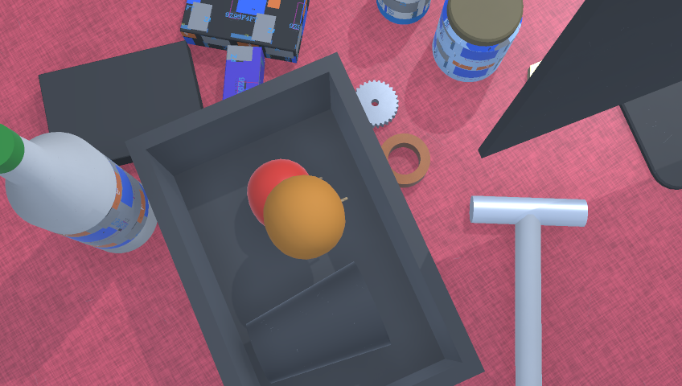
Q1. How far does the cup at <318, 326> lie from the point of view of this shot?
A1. 708 mm

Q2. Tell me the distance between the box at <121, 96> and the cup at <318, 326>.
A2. 304 mm

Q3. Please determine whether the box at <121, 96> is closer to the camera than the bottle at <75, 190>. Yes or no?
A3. no

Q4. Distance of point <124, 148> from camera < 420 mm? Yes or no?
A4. no

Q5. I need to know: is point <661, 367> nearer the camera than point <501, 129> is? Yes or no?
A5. no

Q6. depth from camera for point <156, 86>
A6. 801 mm

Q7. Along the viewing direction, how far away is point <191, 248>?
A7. 714 mm

